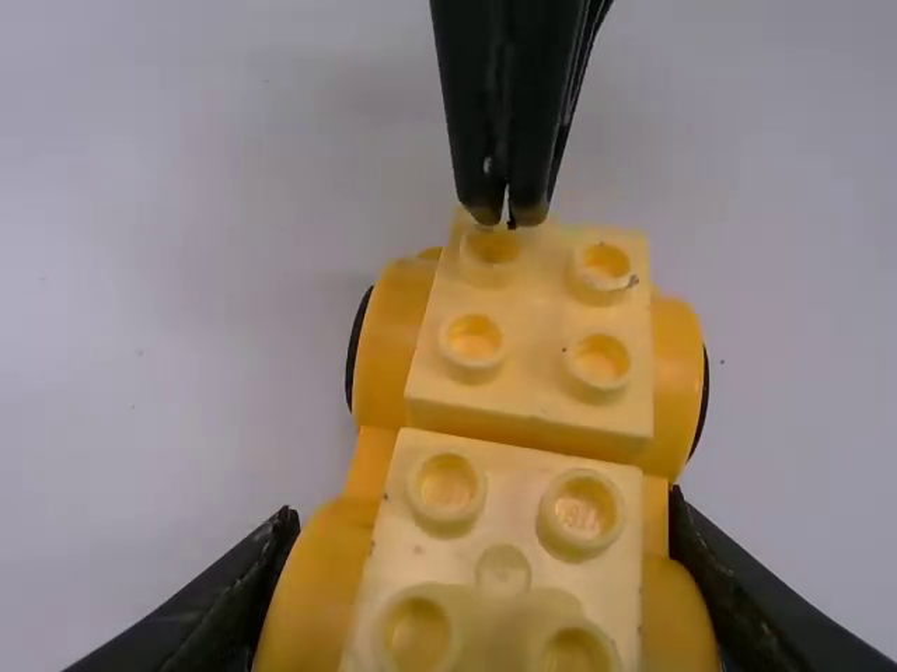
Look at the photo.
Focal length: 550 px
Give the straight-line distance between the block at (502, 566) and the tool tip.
3.4 centimetres
